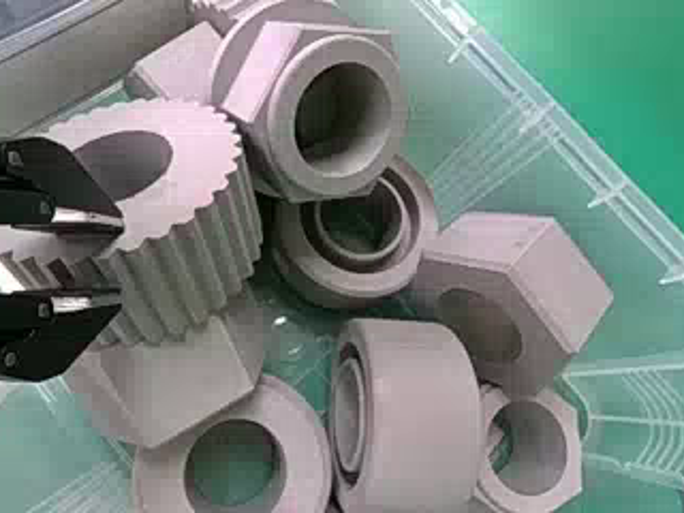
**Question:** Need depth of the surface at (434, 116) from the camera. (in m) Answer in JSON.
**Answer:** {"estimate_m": 0.257}

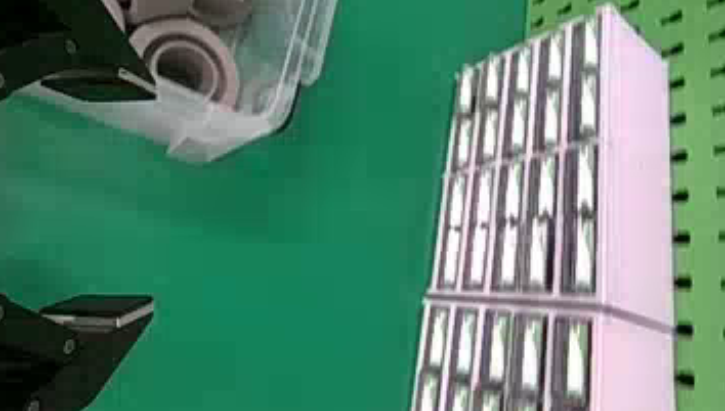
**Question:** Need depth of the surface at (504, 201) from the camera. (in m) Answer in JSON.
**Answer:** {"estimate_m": 0.517}

